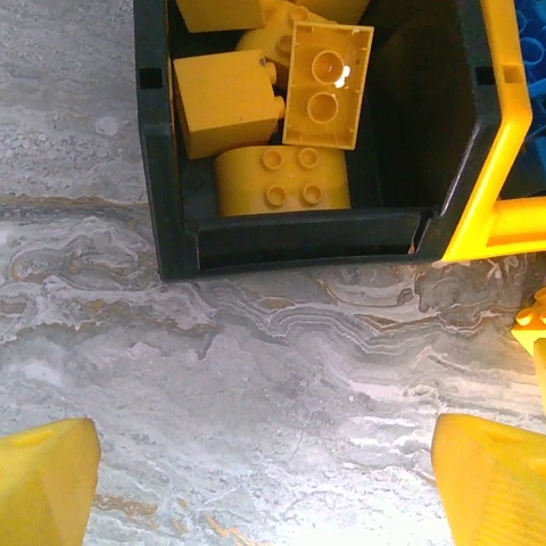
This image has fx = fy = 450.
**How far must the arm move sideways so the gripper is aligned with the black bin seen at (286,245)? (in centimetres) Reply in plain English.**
Something like 0.9 cm right.

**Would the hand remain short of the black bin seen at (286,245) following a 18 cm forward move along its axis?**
no

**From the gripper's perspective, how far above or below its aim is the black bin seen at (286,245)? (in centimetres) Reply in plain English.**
You need 0.7 cm up.

